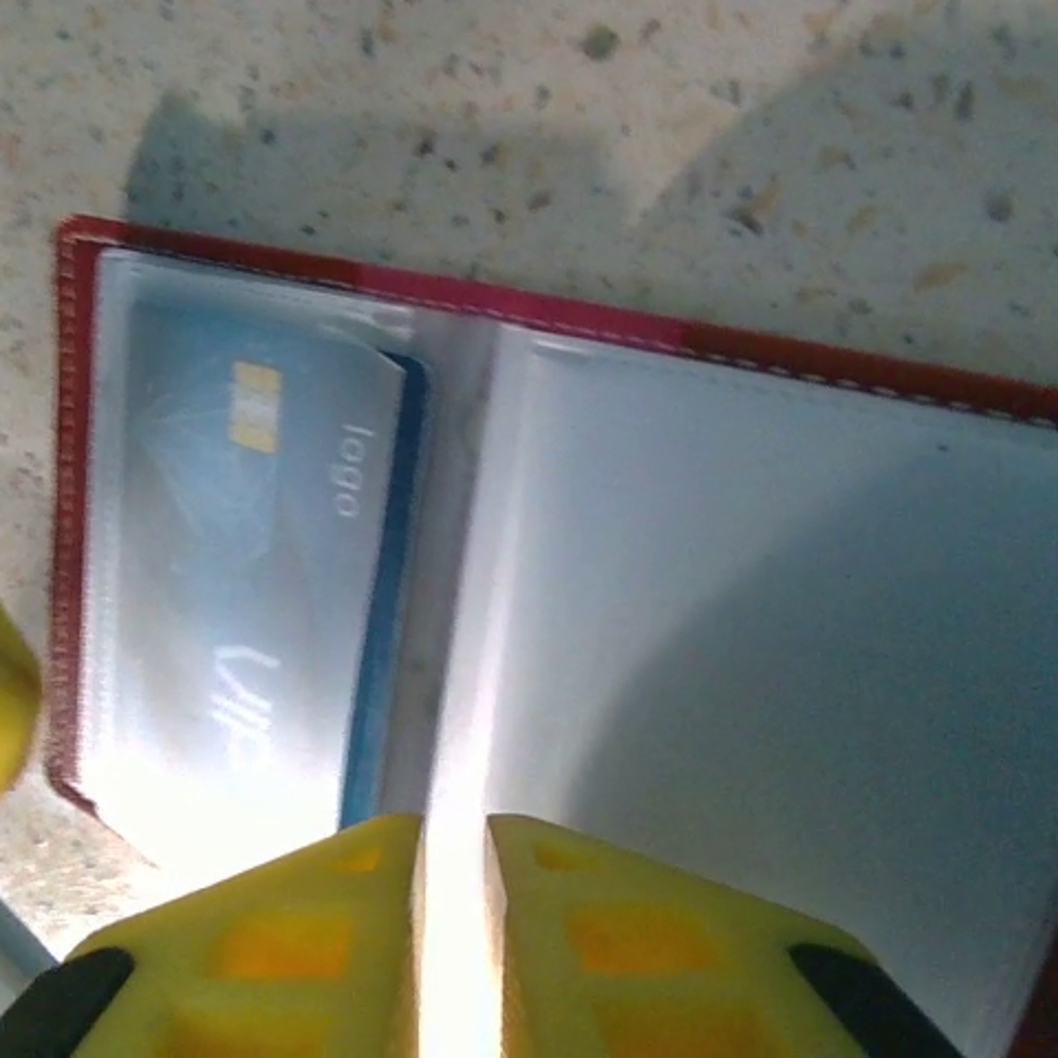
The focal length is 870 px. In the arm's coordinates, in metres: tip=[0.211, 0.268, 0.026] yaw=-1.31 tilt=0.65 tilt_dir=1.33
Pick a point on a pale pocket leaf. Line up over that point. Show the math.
Pale pocket leaf: at (461, 664)
Spot straight below the gripper: (515, 809)
Offset right in the image ≈ -0.006 m
Offset up in the image ≈ 0.017 m
Image right, in the arm's axes = (cos(yaw), sin(yaw)) = (cos(-1.31), sin(-1.31)) = (0.258, -0.966)
Image up, in the arm's axes = (-sin(yaw), cos(yaw)) = (0.966, 0.258)
Move = offset right × image right + offset up × image up = -0.006 × (0.258, -0.966) + 0.017 × (0.966, 0.258) = (0.015, 0.010) m
Target = tip + move = (0.211, 0.268) + (0.015, 0.010) = (0.226, 0.278) m
Length of the move = √(0.015² + 0.010²) = 0.018 m
Lined up to begin with (within 0.02 m)? 0.018 < 0.02, so yes
